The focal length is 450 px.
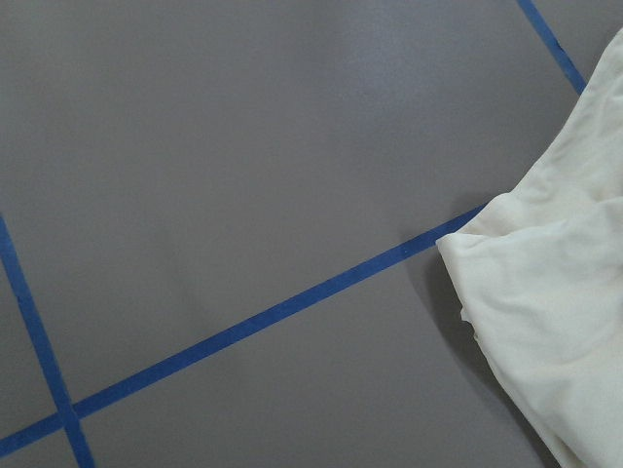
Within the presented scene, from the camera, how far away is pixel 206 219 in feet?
0.97

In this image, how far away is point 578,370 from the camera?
278 millimetres

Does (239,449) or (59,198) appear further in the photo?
(59,198)

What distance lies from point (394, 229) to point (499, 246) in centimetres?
6.8

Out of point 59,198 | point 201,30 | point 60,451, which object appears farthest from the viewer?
point 201,30

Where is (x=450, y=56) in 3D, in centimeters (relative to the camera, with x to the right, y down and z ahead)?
(9.7, -12.7, 31.9)

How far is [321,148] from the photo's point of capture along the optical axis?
0.31m

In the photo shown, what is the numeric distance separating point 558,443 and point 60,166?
361 millimetres

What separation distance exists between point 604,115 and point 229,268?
276 mm

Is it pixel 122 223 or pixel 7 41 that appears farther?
pixel 7 41

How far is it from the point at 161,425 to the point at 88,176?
0.548 ft

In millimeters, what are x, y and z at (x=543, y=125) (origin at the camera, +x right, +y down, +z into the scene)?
(159, -76, 310)

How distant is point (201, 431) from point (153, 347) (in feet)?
0.19

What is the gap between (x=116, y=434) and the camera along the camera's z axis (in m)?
0.27

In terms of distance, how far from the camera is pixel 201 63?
1.039 ft

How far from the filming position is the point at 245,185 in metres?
0.30

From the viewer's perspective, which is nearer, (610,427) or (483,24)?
(610,427)

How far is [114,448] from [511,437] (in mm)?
241

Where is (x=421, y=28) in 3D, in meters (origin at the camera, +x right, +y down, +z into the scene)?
(0.078, -0.148, 0.322)

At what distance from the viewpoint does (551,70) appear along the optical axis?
0.32 metres

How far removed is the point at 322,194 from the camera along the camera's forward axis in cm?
30.0

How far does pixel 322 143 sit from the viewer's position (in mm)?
307

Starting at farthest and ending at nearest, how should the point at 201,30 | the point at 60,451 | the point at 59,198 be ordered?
the point at 201,30 > the point at 59,198 > the point at 60,451
